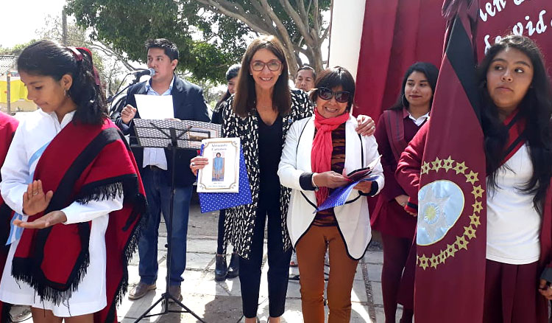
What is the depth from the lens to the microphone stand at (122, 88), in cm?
351.6
